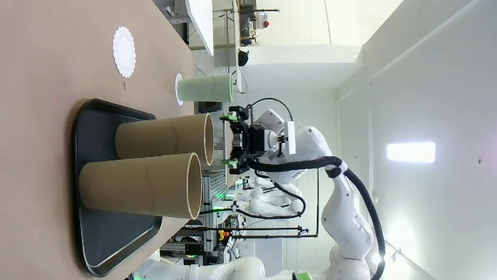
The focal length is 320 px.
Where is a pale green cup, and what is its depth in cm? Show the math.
Pixel: (205, 87)
Edge pixels: (206, 75), (209, 102)
Span in pixels = √((209 - 206)² + (102 - 75)²) = 27 px
True span ≈ 7.8 cm
Distance from the camera = focal length × true span / span in pixels = 320 × 7.8 / 27 = 92.4 cm
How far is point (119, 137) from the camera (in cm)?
51.6
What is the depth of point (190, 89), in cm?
90.4
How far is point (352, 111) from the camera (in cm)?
421.4
